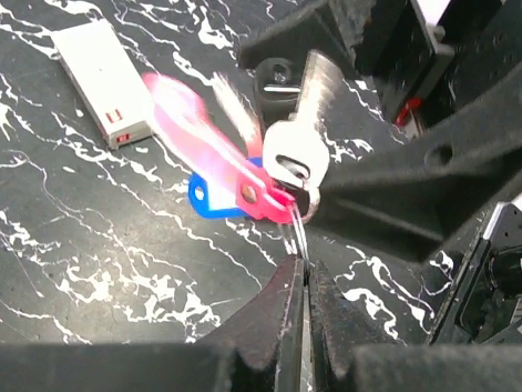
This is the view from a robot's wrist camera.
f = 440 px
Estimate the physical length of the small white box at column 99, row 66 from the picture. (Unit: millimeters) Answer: 118
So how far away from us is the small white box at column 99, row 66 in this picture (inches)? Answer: 16.1
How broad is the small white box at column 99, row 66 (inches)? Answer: 2.2
